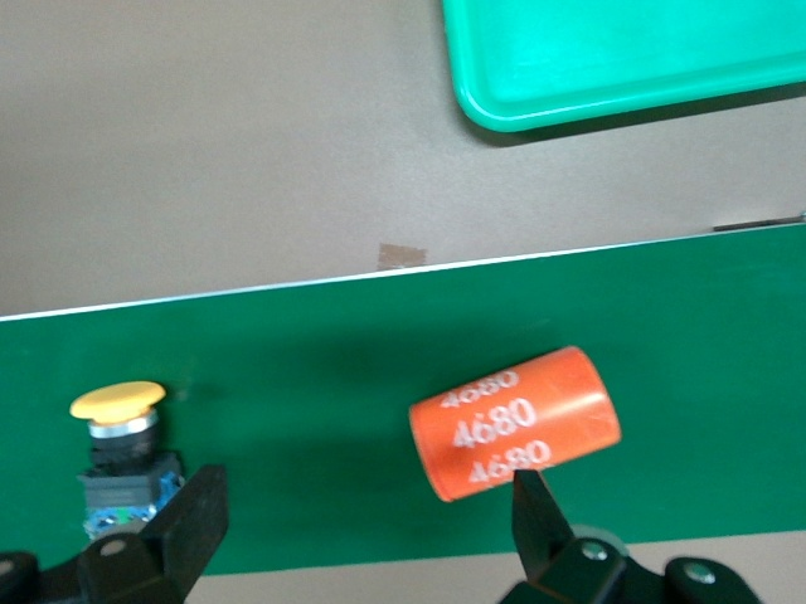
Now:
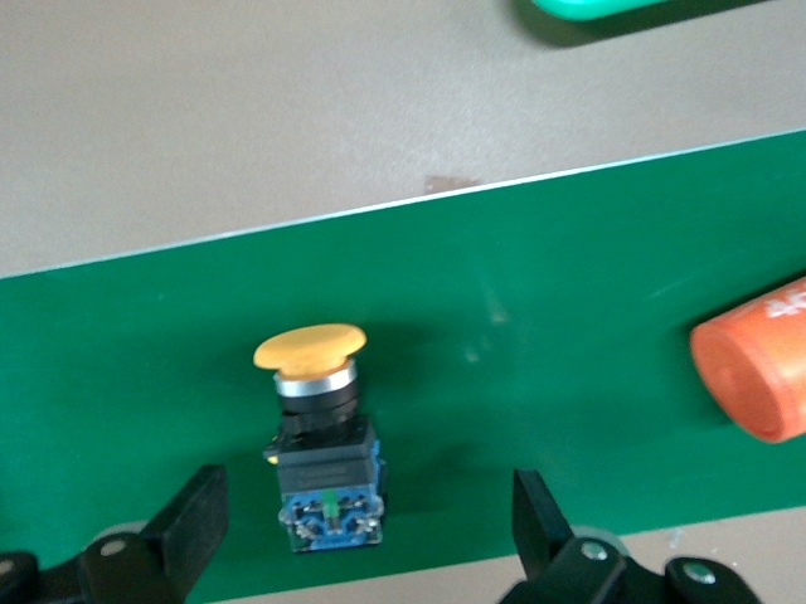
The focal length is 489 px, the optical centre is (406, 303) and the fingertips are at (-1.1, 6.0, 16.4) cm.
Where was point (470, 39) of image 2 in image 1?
[421, 136]
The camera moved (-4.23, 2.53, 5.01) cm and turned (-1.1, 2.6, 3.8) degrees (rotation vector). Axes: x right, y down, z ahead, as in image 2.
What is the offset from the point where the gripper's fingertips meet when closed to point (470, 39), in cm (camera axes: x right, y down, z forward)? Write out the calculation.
Match in image 1: (421, 136)
Lens distortion: small
Without the rotation = (421, 136) rotated by (1.1, -2.6, -3.8) degrees = (387, 126)
Shift in y = 126 - 39 = 87 px
Pixels from centre = 126 - 303 = -177 px
Depth = (focal length * move down - pixels from centre * move ahead) / shift = (489 * 2.53 - (-177) * 5.01) / 87 = (1237.17 - (-886.77)) / 87 = 2123.94 / 87 = 24.4 cm
Right of the camera ≈ 3.2 cm
Down from the camera ≈ -13.3 cm
From the fingertips = (right, down, depth) - fingertips = (3.2, -13.3, 24.4) - (-1.1, 6.0, 16.4) = (4.3, -19.3, 8.0) cm
Would the fingertips close on that exact spot? no
